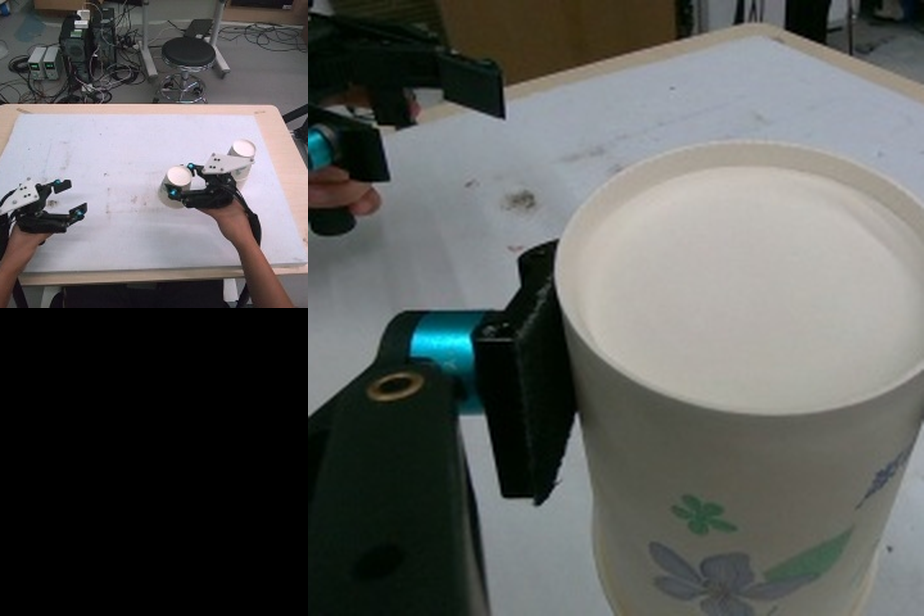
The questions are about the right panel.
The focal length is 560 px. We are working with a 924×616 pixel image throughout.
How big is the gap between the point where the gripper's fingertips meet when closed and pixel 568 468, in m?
0.153

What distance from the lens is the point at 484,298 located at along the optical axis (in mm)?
333

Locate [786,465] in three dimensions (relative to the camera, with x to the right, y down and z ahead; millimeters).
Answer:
(22, 21, 71)

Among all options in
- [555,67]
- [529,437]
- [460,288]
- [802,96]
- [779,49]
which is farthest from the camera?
[555,67]

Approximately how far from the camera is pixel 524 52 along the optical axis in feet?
5.760

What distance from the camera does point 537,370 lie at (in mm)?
84

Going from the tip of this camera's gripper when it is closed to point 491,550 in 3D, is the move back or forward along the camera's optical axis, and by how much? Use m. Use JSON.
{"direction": "forward", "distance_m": 0.112}

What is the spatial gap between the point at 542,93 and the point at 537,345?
50.2cm

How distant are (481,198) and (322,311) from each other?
0.127 metres

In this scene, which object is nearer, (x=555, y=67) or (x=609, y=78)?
(x=609, y=78)

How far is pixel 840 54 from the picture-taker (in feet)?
1.812

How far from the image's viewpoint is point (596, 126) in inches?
18.73

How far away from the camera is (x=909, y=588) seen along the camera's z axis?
18.3cm

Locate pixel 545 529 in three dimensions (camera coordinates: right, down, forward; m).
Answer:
(-0.027, 0.087, 0.224)

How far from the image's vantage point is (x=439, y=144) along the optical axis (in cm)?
48.3

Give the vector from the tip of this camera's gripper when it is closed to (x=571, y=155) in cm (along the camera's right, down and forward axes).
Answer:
(-5.9, -12.5, 33.4)

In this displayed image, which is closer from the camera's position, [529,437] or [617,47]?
[529,437]

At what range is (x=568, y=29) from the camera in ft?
5.739

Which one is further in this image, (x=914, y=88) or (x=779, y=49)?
(x=779, y=49)

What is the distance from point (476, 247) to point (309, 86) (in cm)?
12.0

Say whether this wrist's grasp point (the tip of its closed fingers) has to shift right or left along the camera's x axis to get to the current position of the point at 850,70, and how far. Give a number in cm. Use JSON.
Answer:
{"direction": "right", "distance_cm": 20.5}

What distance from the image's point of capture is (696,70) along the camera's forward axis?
543 mm

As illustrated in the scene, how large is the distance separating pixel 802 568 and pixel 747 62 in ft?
1.806

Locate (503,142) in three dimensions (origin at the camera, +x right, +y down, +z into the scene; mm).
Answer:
(-89, -136, 473)

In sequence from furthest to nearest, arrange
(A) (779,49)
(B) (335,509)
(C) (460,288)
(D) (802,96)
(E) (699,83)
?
(A) (779,49), (E) (699,83), (D) (802,96), (C) (460,288), (B) (335,509)

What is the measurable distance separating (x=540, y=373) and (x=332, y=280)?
324mm

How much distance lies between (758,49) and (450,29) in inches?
53.31
